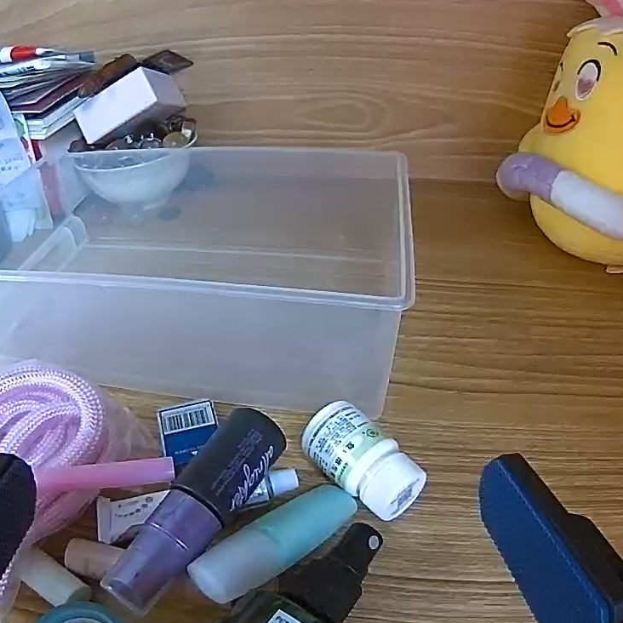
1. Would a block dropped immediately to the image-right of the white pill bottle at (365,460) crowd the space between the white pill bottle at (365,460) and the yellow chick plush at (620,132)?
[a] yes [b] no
a
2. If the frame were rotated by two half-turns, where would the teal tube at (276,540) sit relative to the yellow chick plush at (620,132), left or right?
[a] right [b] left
b
